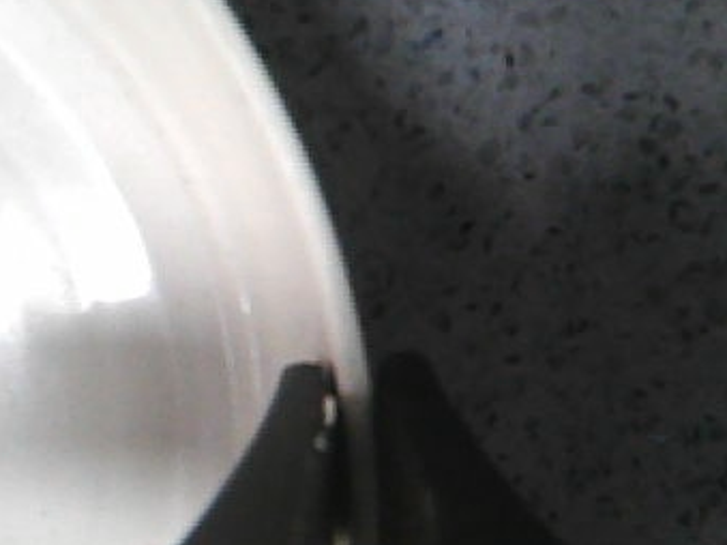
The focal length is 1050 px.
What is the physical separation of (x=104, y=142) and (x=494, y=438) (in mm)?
64

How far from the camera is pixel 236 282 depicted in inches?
5.13

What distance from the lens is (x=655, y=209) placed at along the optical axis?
13.6 cm

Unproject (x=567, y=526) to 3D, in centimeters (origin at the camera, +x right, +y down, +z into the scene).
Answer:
(2.7, 3.3, 14.5)

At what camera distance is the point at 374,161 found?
137 mm

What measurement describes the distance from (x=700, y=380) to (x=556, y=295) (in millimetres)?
21

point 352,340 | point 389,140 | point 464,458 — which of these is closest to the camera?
point 464,458

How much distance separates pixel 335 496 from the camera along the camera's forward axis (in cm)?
8.9

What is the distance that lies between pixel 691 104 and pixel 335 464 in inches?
2.62

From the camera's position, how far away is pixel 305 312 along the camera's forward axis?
12.2 centimetres

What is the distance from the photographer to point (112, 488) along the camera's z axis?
0.141 meters

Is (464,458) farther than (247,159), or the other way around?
(247,159)

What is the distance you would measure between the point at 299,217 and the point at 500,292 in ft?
0.109

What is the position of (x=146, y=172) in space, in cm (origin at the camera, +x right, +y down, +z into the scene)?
(-2.7, -1.2, 13.0)

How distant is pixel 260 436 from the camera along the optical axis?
98mm

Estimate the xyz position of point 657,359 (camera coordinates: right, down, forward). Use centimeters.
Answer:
(3.8, 1.1, 14.0)

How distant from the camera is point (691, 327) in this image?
13.9 cm

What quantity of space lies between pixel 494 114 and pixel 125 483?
67 millimetres

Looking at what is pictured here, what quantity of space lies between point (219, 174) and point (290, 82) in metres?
0.017

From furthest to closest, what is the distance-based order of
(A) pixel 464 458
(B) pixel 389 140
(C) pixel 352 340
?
(B) pixel 389 140 > (C) pixel 352 340 > (A) pixel 464 458

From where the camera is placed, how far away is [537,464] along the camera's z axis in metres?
0.144

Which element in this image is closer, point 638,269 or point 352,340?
point 352,340
